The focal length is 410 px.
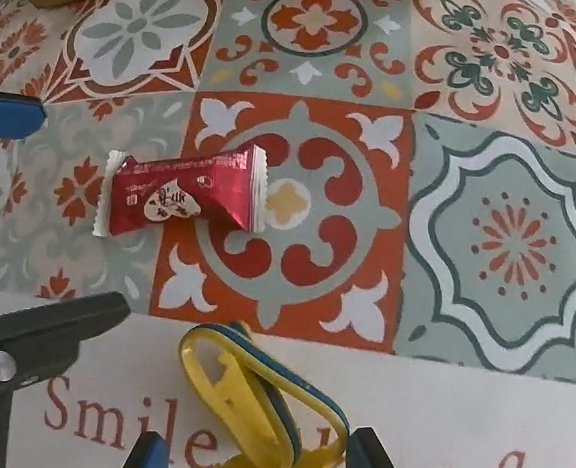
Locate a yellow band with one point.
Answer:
[259,406]

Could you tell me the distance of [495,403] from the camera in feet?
0.428

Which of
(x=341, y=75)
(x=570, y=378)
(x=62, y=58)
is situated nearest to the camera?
(x=570, y=378)

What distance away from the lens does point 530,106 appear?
0.163 metres

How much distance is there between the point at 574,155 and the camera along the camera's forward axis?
0.155 metres

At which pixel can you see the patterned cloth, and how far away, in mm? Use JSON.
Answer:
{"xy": [503, 245], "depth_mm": 146}

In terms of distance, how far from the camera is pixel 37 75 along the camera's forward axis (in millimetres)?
193

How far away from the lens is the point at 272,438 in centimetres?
11.5

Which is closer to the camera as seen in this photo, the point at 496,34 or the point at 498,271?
the point at 498,271

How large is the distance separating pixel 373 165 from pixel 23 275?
0.520 feet

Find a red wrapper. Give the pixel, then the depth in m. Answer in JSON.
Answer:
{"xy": [181, 192], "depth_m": 0.141}

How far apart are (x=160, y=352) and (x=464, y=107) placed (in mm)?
161

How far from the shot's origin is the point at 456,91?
16.6 centimetres

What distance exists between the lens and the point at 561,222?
0.481 feet

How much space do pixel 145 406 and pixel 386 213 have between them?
0.118 metres

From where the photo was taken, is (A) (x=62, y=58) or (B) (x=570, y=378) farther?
(A) (x=62, y=58)

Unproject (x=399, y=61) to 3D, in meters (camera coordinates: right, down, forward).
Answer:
(0.051, -0.081, 0.172)

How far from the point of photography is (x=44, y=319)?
0.083 metres

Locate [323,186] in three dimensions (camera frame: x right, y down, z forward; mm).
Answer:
(14, -18, 157)

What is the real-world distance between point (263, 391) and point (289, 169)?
85 millimetres
